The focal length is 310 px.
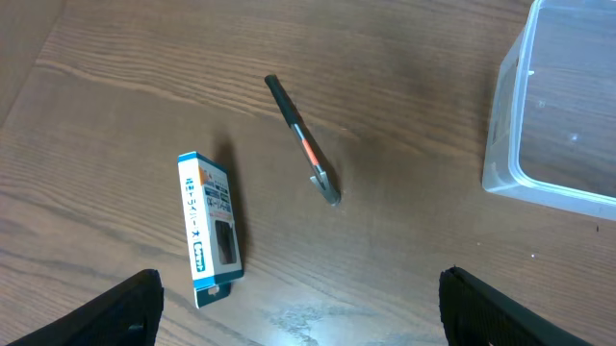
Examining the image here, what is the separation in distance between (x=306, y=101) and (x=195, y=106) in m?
0.15

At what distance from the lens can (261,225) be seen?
368mm

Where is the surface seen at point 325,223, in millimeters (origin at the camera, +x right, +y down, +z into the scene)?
(18, 57, 358)

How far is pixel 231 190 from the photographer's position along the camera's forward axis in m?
0.38

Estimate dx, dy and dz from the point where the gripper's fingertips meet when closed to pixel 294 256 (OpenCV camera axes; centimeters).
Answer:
(-1.7, 6.0, 26.0)

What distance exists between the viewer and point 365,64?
0.40 m

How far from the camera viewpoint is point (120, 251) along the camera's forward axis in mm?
386

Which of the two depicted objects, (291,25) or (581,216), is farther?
(291,25)

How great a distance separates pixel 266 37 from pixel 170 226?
0.28 m

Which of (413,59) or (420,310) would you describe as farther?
(413,59)

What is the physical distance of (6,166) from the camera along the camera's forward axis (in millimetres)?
440

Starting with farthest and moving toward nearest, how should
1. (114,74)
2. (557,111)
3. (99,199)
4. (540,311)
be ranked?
(114,74), (99,199), (557,111), (540,311)

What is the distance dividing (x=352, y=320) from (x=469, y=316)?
279mm

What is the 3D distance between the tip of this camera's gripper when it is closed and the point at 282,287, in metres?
0.27

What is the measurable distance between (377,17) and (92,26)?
430 mm

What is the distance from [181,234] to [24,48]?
1.347ft

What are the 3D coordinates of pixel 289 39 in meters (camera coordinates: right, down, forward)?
(-0.028, -0.181, 0.421)

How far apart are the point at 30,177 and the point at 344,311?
459 mm

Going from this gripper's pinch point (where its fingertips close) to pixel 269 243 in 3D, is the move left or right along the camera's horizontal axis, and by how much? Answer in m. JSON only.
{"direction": "left", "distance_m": 0.047}

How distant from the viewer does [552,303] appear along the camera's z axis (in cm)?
30.9

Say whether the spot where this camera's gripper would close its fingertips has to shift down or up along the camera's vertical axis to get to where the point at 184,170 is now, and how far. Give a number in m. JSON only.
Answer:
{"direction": "up", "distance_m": 0.037}

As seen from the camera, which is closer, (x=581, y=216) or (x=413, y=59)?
(x=581, y=216)

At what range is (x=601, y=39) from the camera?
14.26 inches

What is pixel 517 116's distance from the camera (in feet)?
0.82

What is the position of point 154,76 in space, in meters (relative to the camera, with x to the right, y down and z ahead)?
(-0.220, -0.138, 0.438)

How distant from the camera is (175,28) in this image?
454mm

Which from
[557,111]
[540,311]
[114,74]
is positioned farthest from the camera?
[114,74]
